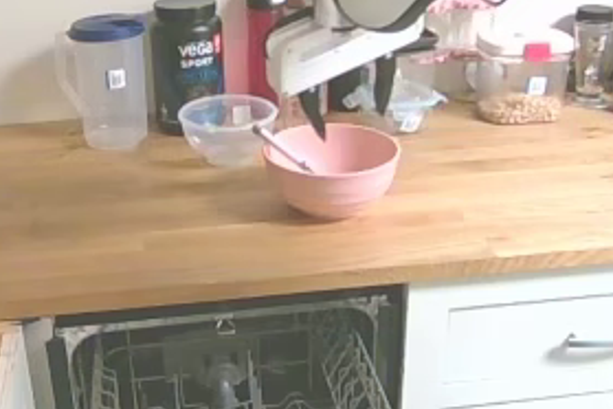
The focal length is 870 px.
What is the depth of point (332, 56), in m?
1.01
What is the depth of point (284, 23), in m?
0.98
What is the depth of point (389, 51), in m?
1.06
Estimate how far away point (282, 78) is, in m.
1.00
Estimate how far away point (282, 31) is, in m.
0.98
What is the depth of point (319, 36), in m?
0.99
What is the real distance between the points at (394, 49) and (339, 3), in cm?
24.3
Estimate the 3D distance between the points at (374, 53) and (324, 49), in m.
0.07
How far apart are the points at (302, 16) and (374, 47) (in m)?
0.11
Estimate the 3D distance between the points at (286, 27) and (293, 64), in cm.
4.5
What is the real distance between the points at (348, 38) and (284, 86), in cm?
9.4
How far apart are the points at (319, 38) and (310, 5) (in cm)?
4.0
